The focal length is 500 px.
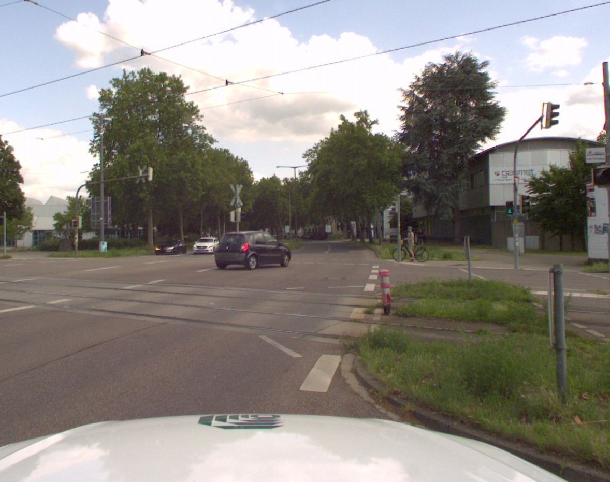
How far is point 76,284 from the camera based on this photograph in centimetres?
1496

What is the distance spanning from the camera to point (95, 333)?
23.7 ft

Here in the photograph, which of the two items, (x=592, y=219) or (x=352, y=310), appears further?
(x=592, y=219)

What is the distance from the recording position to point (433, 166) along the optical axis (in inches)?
1907

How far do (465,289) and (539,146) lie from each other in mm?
39901

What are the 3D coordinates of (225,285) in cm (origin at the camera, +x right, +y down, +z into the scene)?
(-245, 129, 1471)

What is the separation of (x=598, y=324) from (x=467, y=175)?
160 ft

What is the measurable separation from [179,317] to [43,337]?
2.72 m

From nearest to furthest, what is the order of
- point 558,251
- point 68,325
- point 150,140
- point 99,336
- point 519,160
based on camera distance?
1. point 99,336
2. point 68,325
3. point 558,251
4. point 150,140
5. point 519,160

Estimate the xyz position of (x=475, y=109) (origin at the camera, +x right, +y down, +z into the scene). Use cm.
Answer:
(1430, -1135, 4602)

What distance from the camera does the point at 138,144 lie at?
43312mm

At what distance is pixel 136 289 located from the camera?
13607mm

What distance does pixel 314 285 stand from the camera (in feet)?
47.9

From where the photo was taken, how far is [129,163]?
4307cm

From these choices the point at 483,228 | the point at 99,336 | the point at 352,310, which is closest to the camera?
the point at 99,336

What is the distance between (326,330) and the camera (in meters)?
7.97

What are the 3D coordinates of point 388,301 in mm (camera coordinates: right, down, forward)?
(1679, 1271, 11246)

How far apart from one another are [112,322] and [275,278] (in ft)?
28.0

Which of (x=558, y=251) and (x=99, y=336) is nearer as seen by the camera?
(x=99, y=336)

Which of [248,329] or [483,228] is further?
[483,228]

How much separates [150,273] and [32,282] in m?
4.50

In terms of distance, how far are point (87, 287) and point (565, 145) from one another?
45.2 meters

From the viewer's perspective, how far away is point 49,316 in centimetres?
866
